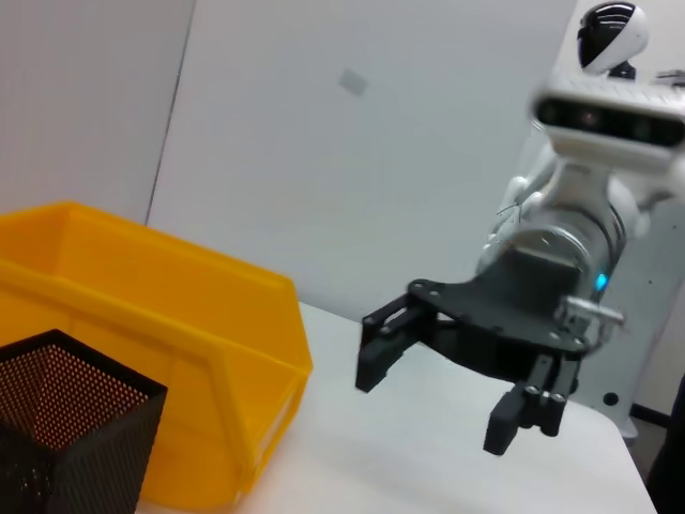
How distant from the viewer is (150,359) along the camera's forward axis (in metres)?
0.36

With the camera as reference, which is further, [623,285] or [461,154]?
[623,285]

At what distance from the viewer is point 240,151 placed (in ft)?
2.53

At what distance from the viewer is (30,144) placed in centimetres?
54.4

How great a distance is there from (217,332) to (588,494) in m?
0.34

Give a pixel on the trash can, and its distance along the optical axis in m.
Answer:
(162, 322), 0.346 m

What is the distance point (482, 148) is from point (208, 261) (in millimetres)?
385

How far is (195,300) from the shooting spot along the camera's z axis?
0.48 meters

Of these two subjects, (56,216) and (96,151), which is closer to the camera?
(56,216)

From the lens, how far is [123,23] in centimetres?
61.8

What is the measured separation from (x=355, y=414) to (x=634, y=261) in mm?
1542

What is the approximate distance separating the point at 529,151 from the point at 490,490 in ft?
6.69

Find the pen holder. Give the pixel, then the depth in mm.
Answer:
(64,429), 334 mm

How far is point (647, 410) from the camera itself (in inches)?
100.09

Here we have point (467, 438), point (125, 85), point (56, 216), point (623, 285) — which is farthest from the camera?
point (623, 285)

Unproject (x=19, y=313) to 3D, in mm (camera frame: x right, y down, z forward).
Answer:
(-177, 30, 368)

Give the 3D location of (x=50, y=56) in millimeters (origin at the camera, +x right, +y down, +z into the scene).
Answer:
(-230, -165, 533)

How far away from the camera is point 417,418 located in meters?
0.59

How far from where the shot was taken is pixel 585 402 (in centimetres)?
195.9
